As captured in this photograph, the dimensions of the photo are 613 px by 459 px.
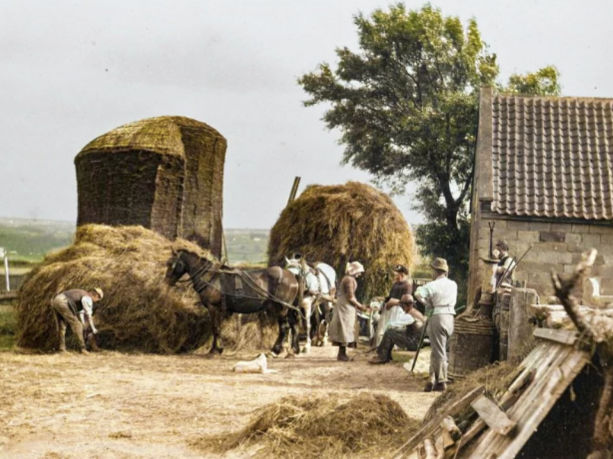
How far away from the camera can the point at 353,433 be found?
26.5 ft

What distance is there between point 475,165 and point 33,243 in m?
18.3

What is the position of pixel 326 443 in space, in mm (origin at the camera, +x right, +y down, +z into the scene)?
(177, 1949, 7860)

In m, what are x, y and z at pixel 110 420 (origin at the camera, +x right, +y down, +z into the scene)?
(-2.12, 2.08, 9.38)

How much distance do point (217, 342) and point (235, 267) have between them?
1.53m

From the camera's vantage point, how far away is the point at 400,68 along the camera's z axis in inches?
1280

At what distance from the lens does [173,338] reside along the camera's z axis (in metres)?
16.3

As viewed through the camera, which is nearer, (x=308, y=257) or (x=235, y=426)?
(x=235, y=426)

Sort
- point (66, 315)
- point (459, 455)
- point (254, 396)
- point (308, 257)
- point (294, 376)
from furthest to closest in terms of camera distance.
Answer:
point (308, 257) > point (66, 315) > point (294, 376) > point (254, 396) > point (459, 455)

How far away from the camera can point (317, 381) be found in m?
12.5

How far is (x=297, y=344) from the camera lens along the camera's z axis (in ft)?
54.5

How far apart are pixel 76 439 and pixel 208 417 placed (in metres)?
1.55

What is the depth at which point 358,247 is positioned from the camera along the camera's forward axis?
19.4m

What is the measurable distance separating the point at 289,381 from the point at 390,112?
2095 cm

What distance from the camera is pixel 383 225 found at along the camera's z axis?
1954cm

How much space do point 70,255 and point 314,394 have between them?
889 cm

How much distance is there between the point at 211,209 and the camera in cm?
2245

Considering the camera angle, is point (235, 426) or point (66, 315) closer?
point (235, 426)

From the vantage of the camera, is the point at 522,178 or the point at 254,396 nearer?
the point at 254,396

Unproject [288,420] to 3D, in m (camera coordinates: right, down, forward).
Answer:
(-0.18, 1.84, 8.32)

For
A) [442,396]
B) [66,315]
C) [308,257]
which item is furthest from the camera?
[308,257]

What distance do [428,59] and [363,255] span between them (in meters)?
14.7

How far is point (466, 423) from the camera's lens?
22.5 ft
